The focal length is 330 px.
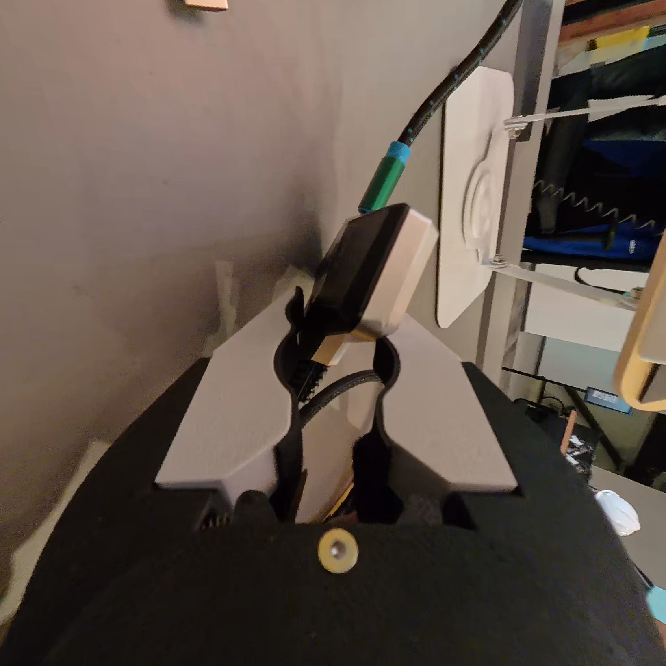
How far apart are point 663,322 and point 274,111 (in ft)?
0.981

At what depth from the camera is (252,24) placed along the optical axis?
0.396ft

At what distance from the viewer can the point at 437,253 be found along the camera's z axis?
11.71 inches

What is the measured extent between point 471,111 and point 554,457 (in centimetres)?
30.2

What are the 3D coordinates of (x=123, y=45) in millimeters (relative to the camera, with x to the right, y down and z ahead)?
(-62, -84, 95)

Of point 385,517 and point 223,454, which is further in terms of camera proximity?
point 385,517

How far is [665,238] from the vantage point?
22.5 centimetres

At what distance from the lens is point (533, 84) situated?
392 millimetres

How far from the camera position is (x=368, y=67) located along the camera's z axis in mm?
172

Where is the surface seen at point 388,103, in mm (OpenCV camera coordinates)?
(33, -137, 193)

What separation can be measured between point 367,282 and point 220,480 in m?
0.060

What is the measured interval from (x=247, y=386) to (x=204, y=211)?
0.078 metres

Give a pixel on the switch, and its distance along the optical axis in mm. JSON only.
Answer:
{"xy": [372, 274], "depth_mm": 91}

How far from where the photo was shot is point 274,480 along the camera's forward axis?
72 mm

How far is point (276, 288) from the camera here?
161mm

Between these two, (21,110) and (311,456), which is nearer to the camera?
(21,110)

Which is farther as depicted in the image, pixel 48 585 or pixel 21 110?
pixel 21 110

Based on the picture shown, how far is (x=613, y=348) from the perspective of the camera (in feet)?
13.259
